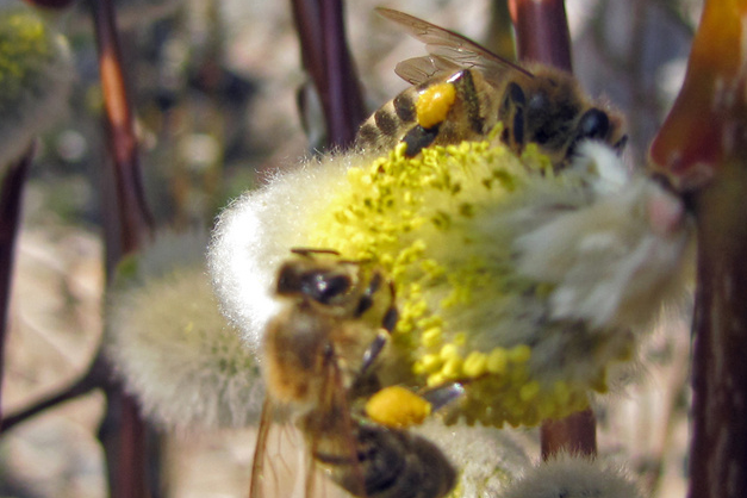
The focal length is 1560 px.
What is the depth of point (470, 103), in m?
0.080
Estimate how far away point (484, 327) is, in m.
0.061
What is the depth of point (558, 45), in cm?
8.0
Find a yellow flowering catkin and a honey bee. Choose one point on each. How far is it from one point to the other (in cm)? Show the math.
Yellow flowering catkin: at (471, 266), depth ≈ 6.1 cm
Honey bee: at (340, 399), depth ≈ 7.4 cm
Difference across the image ≈ 0.9 cm
Depth difference = 7.4 - 6.1 = 1.3 cm
Straight-line distance = √(difference across the image² + depth difference²) = √(0.9² + 1.3²) = 1.6 cm
